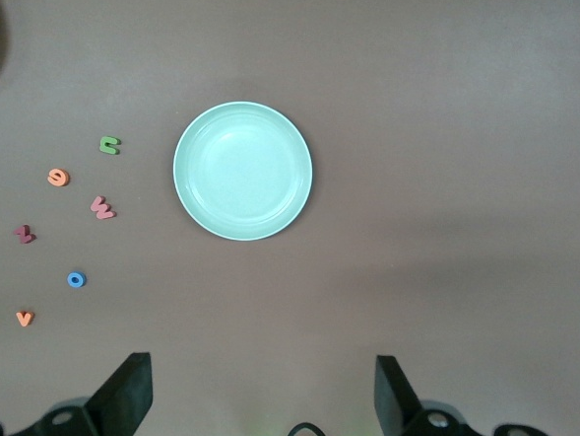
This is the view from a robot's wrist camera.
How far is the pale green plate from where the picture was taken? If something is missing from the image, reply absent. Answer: 56.8 centimetres
